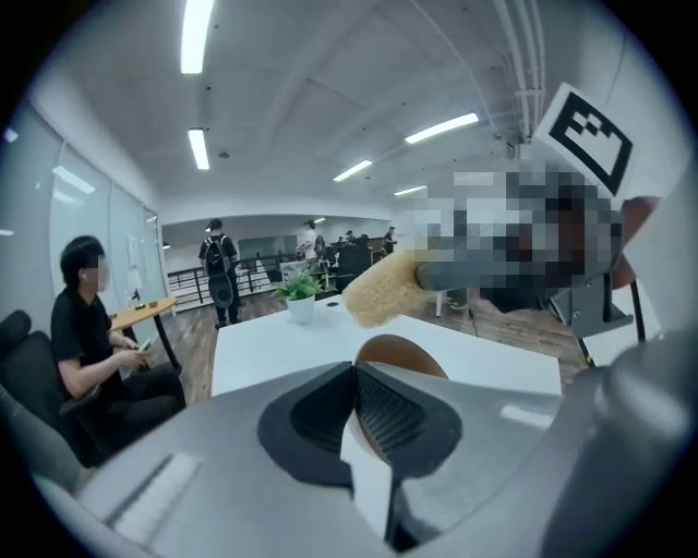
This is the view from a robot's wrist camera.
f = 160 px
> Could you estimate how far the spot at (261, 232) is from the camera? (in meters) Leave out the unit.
3.913
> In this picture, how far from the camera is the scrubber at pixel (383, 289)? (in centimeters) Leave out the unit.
14.5
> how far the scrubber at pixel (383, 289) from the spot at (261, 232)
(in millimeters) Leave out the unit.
4638
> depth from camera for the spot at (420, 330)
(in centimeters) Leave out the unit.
45.4
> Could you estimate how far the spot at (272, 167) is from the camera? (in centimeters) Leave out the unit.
320.1
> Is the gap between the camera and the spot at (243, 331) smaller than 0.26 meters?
no
